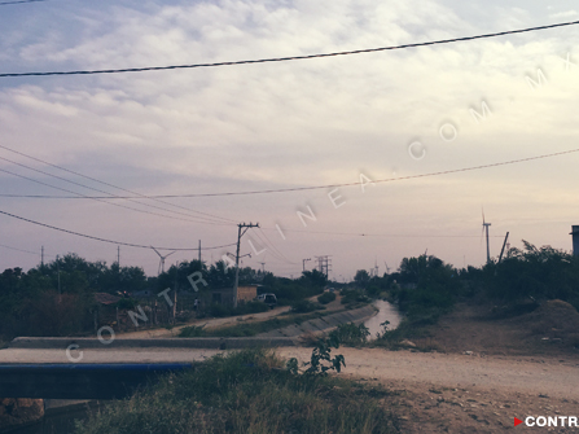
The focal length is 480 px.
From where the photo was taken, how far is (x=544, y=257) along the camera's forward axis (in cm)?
2664

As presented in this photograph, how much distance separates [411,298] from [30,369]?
48710mm

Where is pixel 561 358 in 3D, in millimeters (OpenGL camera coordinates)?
(7506, -3897, -12883)

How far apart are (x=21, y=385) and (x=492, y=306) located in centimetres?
2683

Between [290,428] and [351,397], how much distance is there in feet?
5.76

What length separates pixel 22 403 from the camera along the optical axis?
17.6 m

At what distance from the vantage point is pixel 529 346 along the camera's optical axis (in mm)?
15056

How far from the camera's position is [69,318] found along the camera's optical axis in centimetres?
3003

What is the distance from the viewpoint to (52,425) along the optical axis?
56.7ft

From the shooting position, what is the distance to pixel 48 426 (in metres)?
17.3

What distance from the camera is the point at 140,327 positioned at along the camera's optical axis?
33.8 m

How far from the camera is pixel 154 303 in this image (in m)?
36.9

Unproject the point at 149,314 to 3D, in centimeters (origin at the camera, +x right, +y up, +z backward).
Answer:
(-1012, -706, -3584)

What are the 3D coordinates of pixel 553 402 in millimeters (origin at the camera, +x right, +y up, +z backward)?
(4421, -3100, -7820)

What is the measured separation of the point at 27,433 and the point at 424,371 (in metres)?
13.7

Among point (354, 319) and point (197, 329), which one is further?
point (354, 319)

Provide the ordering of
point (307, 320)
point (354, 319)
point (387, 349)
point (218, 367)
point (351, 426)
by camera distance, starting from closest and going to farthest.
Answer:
point (351, 426), point (218, 367), point (387, 349), point (307, 320), point (354, 319)

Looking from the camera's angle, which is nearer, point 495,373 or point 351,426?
point 351,426

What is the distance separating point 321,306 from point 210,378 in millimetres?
50689

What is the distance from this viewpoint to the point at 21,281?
120ft

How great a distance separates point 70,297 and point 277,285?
49.8 m

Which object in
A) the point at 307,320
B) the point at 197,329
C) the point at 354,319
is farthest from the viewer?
the point at 354,319

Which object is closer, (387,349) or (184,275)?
(387,349)
